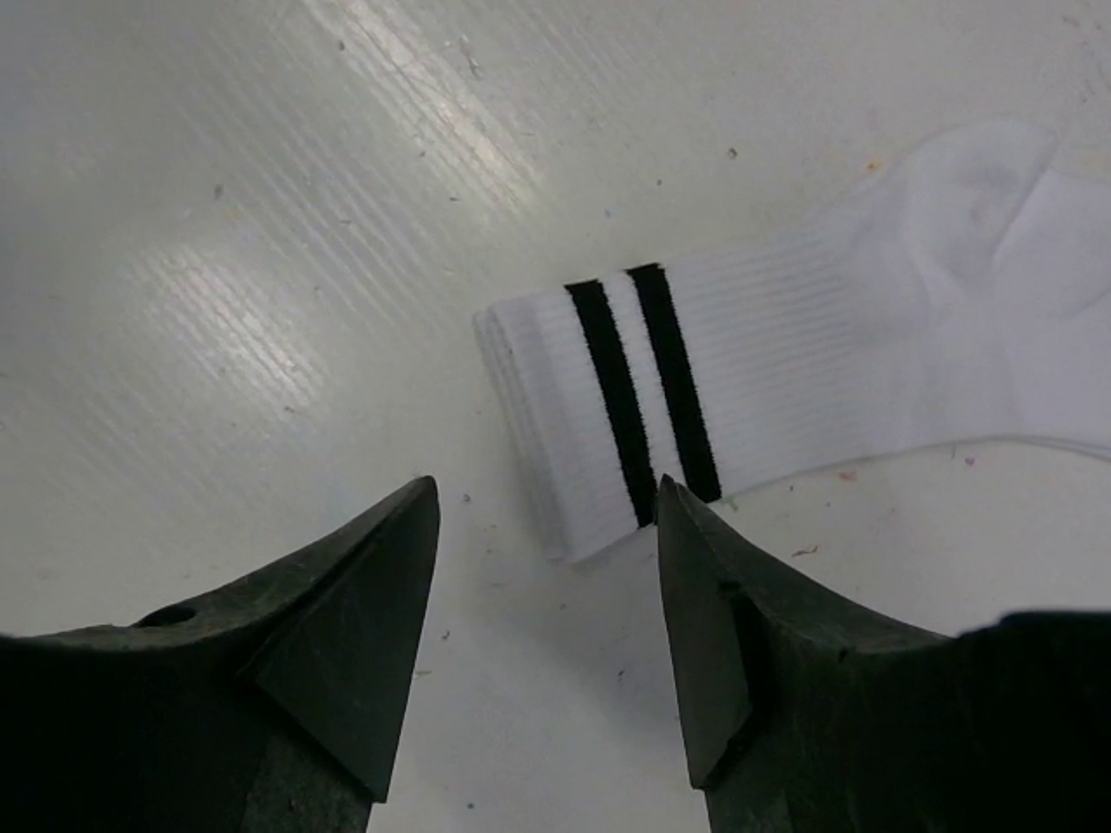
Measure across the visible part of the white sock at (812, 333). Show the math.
True size ~ 17.0 cm
Edges: (502, 395), (1038, 289)
Size in pixels = sqrt((1038 - 502)**2 + (395 - 289)**2) = 546 px
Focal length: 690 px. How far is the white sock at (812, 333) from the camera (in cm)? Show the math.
Distance = focal length * true size / size in pixels = 690 * 17.0 / 546 = 21.5 cm
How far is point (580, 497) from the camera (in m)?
0.204
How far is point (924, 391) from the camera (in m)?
0.211
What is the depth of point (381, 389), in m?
0.194
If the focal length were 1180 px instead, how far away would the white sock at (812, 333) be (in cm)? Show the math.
Distance = focal length * true size / size in pixels = 1180 * 17.0 / 546 = 36.7 cm
